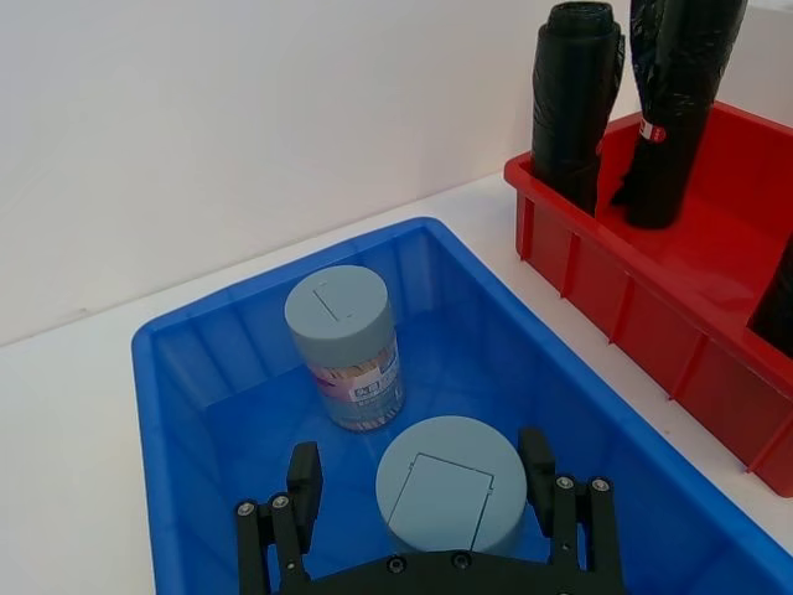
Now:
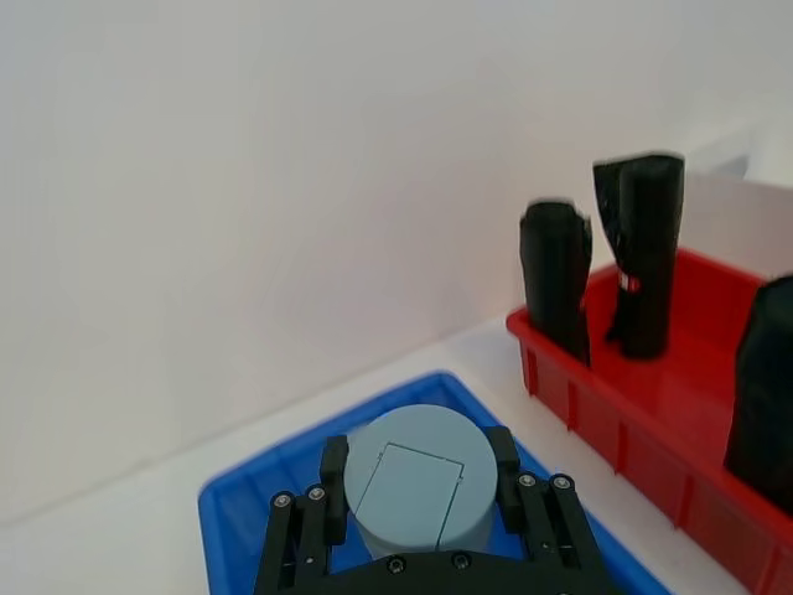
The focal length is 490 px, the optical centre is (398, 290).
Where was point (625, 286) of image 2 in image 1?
[647, 137]
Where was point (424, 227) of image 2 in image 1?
[416, 53]
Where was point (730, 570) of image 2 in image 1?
[724, 441]
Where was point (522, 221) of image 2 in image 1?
[541, 30]
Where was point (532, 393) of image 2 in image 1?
[523, 258]
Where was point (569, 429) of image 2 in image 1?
[561, 296]
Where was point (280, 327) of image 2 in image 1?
[239, 164]
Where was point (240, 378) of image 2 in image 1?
[193, 222]
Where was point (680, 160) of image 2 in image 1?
out of view
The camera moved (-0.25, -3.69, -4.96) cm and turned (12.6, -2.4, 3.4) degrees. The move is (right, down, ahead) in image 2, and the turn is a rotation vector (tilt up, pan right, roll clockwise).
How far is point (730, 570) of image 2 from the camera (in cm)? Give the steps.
In image 1: (724, 441)
Lens distortion: small
Corrected for the turn = (724, 441) rotated by (-12.6, 2.4, -3.4) degrees = (802, 553)
Parallax in x = 802 − 730 = 72 px
Pixels from centre = 802 − 398 = 404 px
Depth = (focal length × move right − pixels from centre × move ahead) ÷ parallax = (490 × (-0.25) − 404 × (-4.96)) ÷ 72 = (-122.5 − (-2003.84)) ÷ 72 = 1881.34 ÷ 72 = 26.1 cm
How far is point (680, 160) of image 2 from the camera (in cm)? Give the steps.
In image 1: out of view, so can't triangulate
Depth by eye ≈ 34.1 cm
